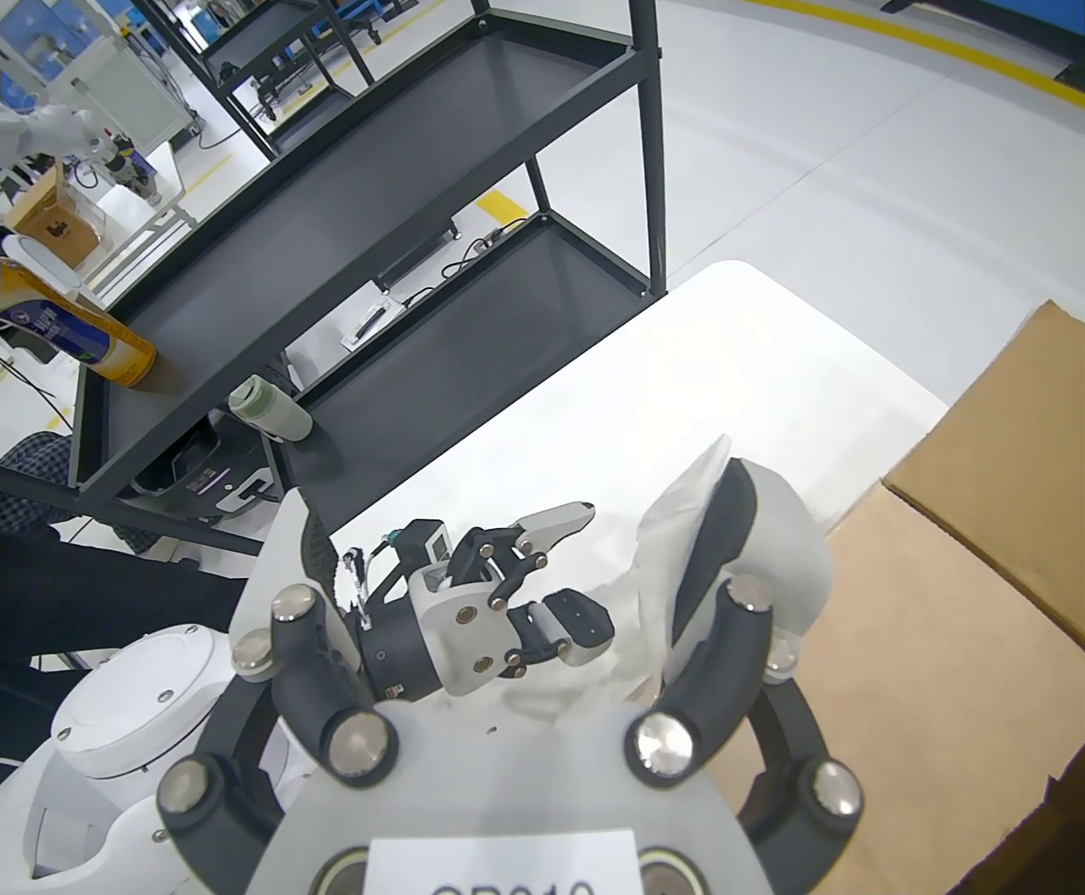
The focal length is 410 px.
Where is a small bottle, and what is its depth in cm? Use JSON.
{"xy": [258, 402], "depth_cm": 68.2}
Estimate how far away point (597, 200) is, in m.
1.371
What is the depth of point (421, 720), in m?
0.062
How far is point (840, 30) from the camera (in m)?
1.441
